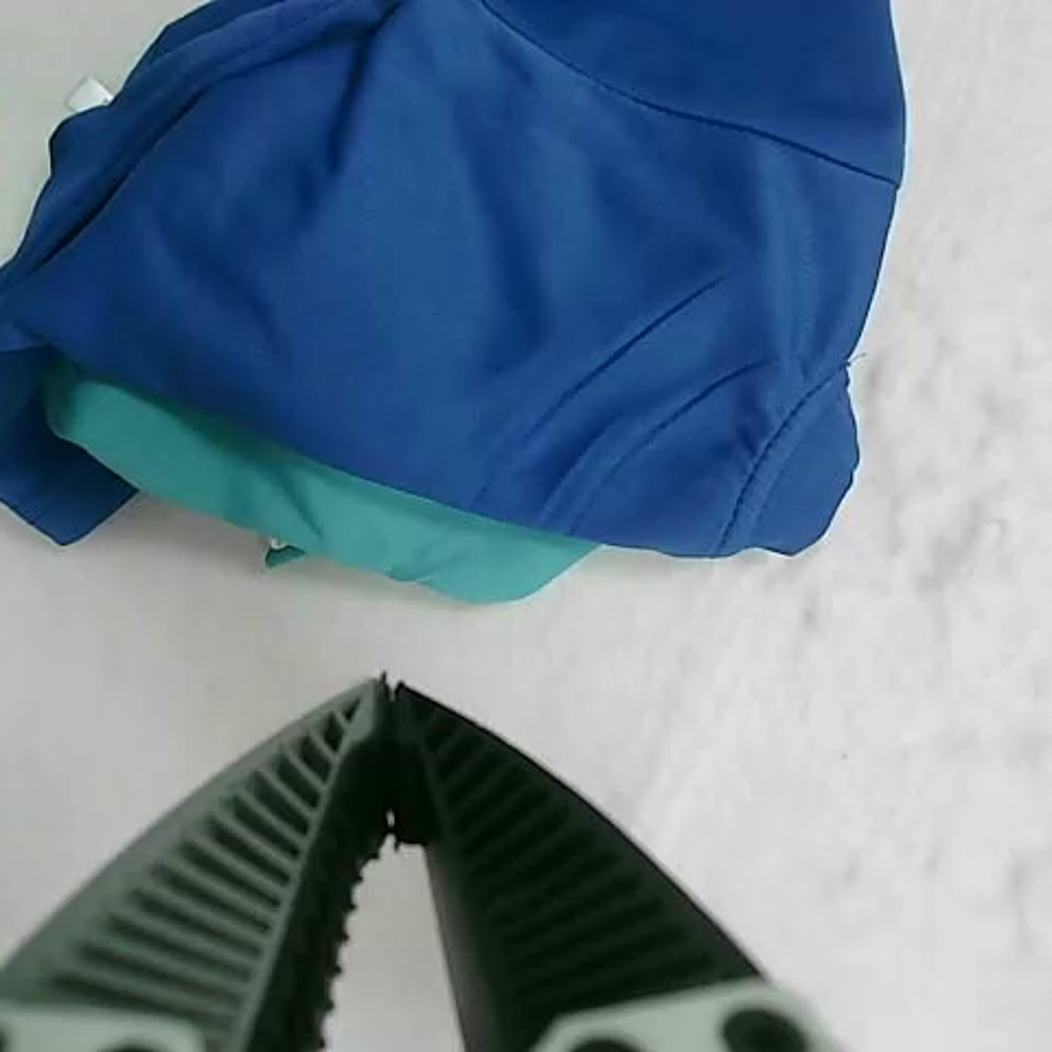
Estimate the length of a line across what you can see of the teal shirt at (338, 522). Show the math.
True size ≈ 13.7 cm
Edges: (48, 422), (535, 590)
Apparent size = sqrt((535 - 48)^2 + (590 - 422)^2) = 515 px
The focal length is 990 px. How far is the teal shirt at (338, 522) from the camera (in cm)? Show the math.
Depth = focal length * true size / apparent size = 990 * 13.7 / 515 = 26.3 cm
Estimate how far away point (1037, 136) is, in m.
0.27
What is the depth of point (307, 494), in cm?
26.0
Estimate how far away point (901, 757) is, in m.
0.26
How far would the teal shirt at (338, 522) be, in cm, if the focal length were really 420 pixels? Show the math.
Depth = focal length * true size / apparent size = 420 * 13.7 / 515 = 11.2 cm
